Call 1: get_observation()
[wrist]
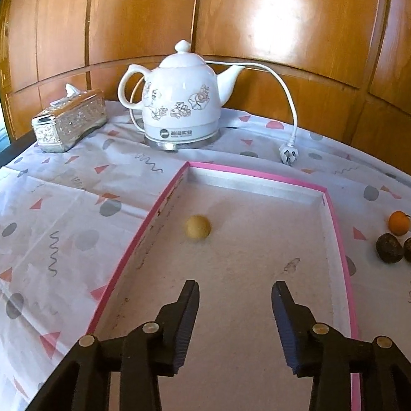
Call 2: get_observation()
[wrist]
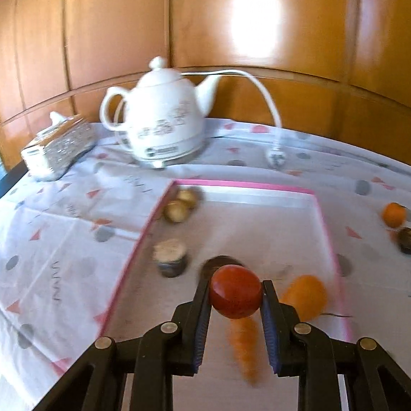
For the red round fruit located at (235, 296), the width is 27 millimeters.
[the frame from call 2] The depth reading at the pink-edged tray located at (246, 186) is 276 millimeters.
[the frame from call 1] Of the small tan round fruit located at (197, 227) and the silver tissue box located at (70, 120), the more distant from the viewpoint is the silver tissue box.
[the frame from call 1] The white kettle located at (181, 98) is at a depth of 298 millimeters.
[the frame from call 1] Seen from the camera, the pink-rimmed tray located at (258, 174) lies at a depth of 273 millimeters.
